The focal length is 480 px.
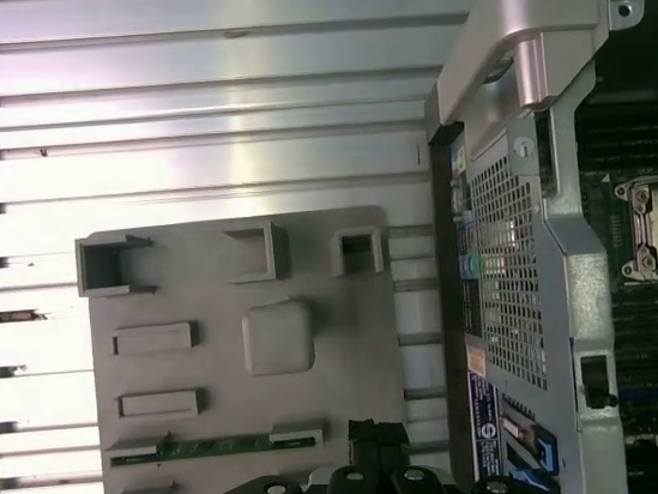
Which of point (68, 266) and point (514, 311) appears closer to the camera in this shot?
point (514, 311)

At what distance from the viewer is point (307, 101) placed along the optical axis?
1.165 ft

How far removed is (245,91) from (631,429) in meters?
0.33

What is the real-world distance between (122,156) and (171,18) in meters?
0.11

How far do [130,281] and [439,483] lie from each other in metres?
0.29

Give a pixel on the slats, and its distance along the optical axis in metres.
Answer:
(205, 90), 0.357 metres

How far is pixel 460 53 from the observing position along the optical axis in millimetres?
242

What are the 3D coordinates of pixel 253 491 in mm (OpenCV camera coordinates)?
(-17, 56, 107)

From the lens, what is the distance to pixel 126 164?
355 millimetres

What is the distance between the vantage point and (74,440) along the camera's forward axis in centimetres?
34.2

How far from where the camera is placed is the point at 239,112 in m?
0.36

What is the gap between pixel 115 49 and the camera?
1.182ft

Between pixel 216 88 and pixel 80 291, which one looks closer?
pixel 80 291

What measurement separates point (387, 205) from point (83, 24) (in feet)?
0.87

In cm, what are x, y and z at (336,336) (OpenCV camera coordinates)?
(0.5, 6.4, 33.6)

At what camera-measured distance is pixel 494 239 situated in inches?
10.06

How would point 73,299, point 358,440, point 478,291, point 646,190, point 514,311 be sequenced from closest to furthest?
point 358,440 → point 514,311 → point 478,291 → point 646,190 → point 73,299

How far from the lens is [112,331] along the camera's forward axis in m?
0.33
